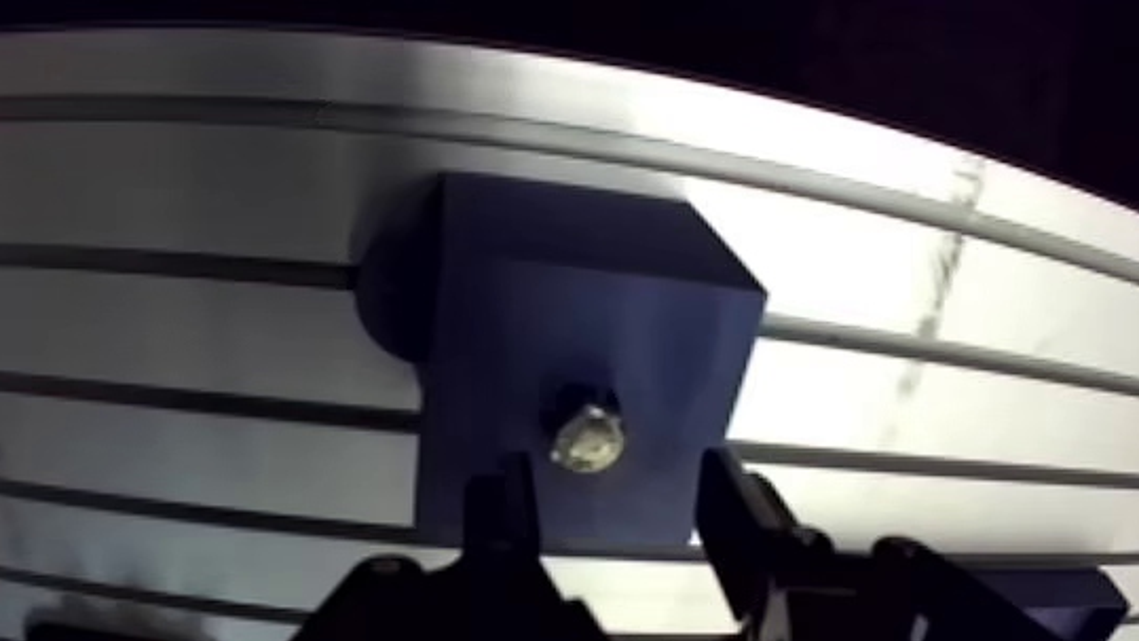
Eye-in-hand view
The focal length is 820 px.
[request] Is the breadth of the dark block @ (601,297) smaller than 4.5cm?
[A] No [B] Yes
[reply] [A]
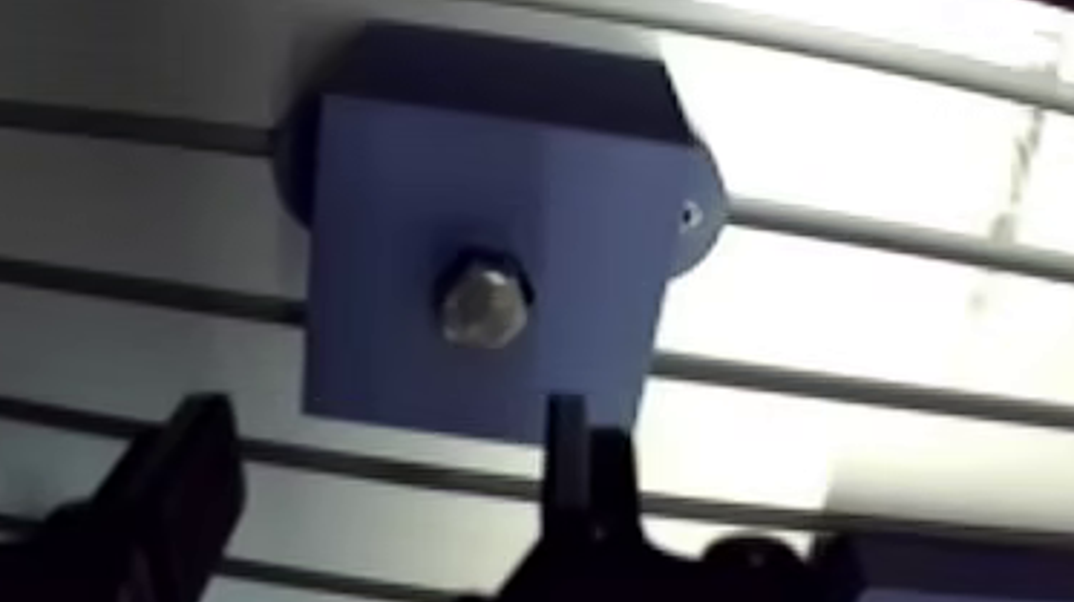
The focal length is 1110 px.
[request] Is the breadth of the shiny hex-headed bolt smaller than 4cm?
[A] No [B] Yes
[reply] [B]
